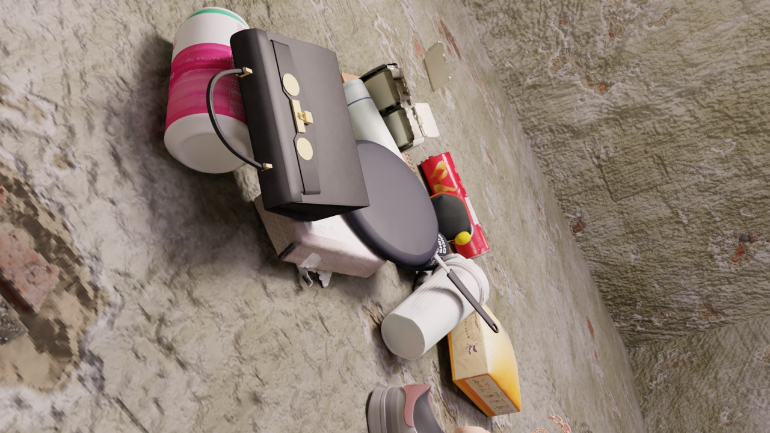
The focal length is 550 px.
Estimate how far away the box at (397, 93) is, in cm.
90.5
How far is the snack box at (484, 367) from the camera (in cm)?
97.3
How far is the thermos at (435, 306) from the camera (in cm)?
83.9
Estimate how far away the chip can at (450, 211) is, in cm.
117.9
